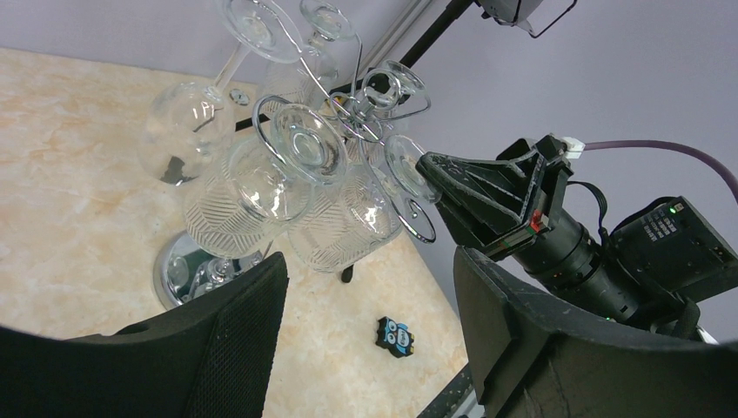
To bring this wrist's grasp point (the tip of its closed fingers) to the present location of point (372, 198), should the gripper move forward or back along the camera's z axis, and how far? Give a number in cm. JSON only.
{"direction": "forward", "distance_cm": 12.3}

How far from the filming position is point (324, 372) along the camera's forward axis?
1.746 feet

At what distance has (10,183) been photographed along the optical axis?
41.3cm

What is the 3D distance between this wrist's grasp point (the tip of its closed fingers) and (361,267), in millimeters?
554

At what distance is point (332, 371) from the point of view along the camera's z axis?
1.773ft

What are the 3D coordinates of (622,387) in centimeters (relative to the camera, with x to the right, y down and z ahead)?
(3.6, 2.6, 5.3)

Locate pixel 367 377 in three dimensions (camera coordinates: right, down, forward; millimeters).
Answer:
(-11, 257, 573)

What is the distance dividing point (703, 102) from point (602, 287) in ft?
1.559

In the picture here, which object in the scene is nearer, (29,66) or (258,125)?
(258,125)

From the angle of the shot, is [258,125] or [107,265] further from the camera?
[107,265]

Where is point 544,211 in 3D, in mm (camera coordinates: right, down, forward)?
(124, 2, 275)

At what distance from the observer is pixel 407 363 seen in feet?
2.100

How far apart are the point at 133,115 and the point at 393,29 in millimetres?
574

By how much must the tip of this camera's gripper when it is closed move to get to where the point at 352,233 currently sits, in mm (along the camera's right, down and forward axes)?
(-17, -1, 124)

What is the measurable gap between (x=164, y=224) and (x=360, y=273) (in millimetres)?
332

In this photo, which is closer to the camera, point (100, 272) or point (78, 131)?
point (100, 272)

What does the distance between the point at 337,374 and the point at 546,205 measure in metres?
0.401

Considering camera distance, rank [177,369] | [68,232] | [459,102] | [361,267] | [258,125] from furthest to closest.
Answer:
1. [459,102]
2. [361,267]
3. [68,232]
4. [258,125]
5. [177,369]

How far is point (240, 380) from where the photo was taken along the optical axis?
0.095 metres

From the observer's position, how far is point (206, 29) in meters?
0.627

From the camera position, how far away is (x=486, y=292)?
10.6cm

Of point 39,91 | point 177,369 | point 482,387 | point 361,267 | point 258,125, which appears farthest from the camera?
point 361,267

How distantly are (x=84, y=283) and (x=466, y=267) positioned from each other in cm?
44.9

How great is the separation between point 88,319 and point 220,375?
1.362ft

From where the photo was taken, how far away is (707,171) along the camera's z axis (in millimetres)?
566

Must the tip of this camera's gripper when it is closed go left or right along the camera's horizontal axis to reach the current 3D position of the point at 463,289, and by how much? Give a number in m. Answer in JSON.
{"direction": "right", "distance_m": 0.031}

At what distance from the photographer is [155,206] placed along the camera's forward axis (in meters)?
0.505
